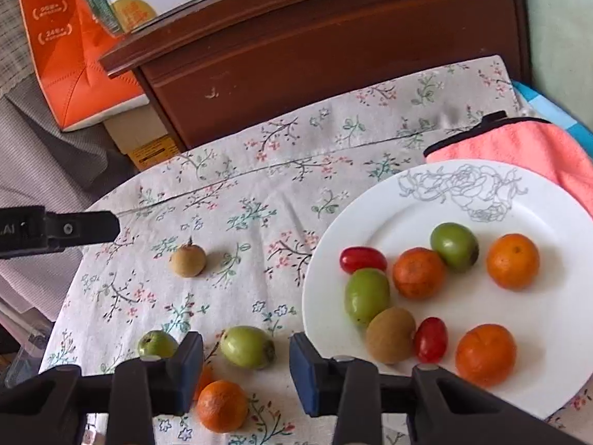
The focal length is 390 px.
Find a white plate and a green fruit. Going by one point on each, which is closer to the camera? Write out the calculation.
White plate: at (560, 322), depth ≈ 15.5 cm
Green fruit: at (367, 299), depth ≈ 20.8 cm
Depths: 15.5 < 20.8
Answer: white plate
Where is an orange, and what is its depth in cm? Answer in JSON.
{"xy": [485, 355], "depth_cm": 15.1}
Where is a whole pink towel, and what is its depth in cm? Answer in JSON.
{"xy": [537, 146], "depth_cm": 22.0}
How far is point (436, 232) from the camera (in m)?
0.215
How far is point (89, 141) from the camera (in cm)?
56.8
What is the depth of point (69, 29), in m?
0.471
